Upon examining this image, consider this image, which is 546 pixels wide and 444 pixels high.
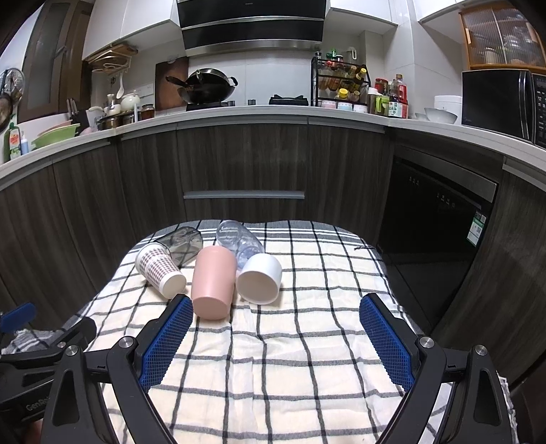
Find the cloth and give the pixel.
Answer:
(291, 365)

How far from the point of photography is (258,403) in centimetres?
18.4

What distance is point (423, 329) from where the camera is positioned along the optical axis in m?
0.572

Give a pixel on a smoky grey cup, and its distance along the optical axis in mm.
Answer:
(184, 242), 429 mm

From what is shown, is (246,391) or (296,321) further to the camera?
(296,321)

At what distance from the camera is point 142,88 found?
1.209 m

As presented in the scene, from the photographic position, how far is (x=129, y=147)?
0.906 m

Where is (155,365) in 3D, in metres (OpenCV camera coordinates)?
(-0.046, 0.055, 0.063)

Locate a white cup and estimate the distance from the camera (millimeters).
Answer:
(260, 279), 314 millimeters

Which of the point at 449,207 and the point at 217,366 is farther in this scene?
the point at 449,207

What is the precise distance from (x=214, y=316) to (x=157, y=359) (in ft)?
0.800

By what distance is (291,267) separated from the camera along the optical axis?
42.2 cm

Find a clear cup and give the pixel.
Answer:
[239,239]

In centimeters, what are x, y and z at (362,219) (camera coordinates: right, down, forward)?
(44.6, -1.5, 104.0)

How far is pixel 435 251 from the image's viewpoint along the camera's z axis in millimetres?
573

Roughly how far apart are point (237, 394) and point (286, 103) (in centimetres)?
114.1

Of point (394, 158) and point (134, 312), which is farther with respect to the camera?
point (394, 158)

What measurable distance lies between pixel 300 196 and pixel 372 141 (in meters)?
0.428

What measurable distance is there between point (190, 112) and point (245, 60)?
727 millimetres

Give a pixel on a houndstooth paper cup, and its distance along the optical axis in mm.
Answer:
(160,269), 324 mm

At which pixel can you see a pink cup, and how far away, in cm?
[214,281], 30.0 cm

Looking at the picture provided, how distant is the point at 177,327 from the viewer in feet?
0.289

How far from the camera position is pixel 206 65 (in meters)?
1.189
